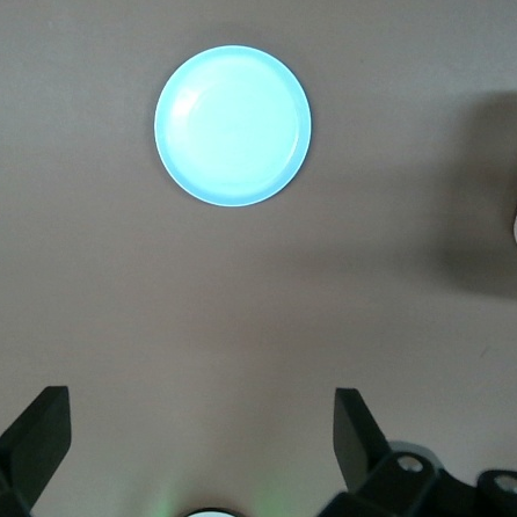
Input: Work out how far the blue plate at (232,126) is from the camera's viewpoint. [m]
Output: around 0.543 m
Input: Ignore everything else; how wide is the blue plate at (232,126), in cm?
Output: around 18.8 cm
